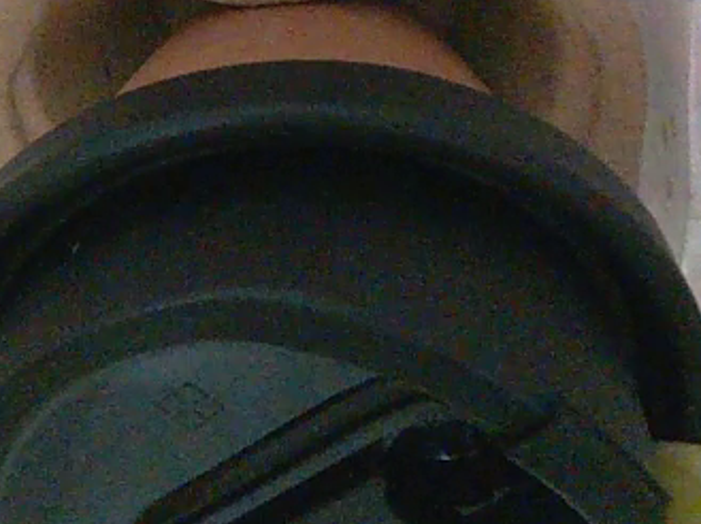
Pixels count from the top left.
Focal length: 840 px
How far does the point at 567,450 lie from the point of view of this shot? (in inches) A rough figure will do. Leave out the unit.

3

How far does the point at 657,239 lie from the point of view of this shot? (in inches) A rough figure will do. Leave out the unit.

4

How far does the point at 612,309 lie from the point of view of this shot? (in inches) A rough figure will do. Leave out the unit.

4

How far does the point at 335,437 lie from the point of view of this shot? (in inches) A rough figure will do. Leave out the unit.

3

How far does the point at 695,67 lie from the point of view of this shot? (in inches) A rough figure will do. Leave out the unit.

7

